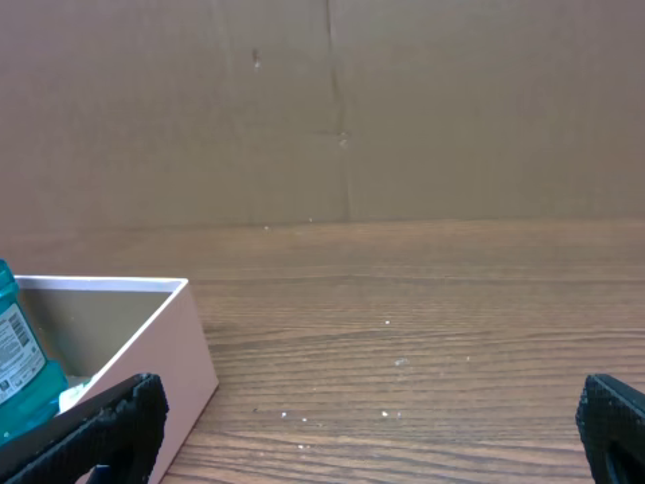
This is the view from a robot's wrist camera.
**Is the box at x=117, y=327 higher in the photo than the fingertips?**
Yes.

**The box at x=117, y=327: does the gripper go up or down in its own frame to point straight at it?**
In gripper coordinates, the vertical direction toward the box at x=117, y=327 is down.

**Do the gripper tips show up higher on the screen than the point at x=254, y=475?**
Yes.

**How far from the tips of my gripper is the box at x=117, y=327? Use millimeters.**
It's 318 millimeters.

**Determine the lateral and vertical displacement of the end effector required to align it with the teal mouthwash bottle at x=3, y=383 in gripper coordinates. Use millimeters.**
Go 254 millimeters to the left and 145 millimeters down.

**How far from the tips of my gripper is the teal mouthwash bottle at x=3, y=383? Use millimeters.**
It's 332 millimeters.

